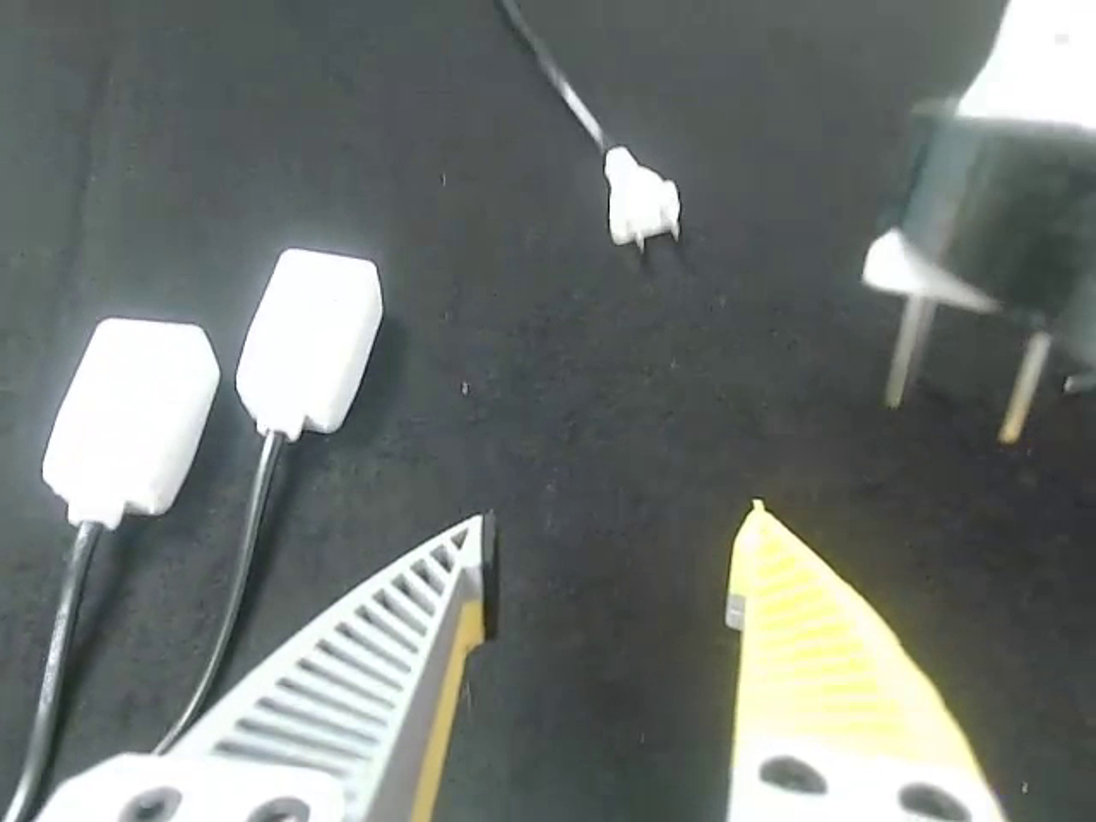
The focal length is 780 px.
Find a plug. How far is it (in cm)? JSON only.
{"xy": [644, 204], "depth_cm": 27.0}
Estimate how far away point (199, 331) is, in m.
0.220
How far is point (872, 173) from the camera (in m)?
0.304
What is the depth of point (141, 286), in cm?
24.7
